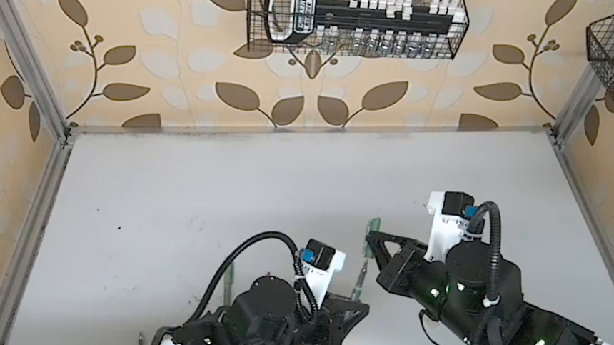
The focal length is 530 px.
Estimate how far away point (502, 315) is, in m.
0.53
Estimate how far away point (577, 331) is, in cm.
53.1
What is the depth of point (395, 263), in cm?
65.8
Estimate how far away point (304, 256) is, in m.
0.66
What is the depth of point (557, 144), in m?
1.23
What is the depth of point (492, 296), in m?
0.51
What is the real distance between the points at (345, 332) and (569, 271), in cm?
53.6
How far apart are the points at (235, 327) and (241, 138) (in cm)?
67.9
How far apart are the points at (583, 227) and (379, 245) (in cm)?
57.9
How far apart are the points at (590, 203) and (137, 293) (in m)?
0.98
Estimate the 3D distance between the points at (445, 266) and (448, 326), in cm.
9.5
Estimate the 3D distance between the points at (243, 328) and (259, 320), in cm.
2.1
